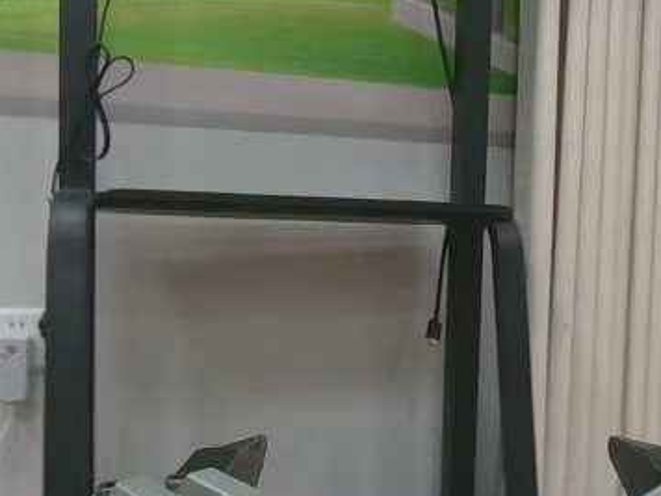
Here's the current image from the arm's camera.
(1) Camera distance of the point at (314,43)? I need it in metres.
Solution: approx. 1.094 m
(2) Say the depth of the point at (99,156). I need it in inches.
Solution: approx. 37.4 in
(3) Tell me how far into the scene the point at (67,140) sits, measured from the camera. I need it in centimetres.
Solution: approx. 88.7 cm
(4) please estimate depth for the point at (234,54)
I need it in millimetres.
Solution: approx. 1070 mm
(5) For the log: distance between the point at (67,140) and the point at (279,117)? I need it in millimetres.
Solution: approx. 312 mm
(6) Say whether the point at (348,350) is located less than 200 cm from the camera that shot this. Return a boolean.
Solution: true
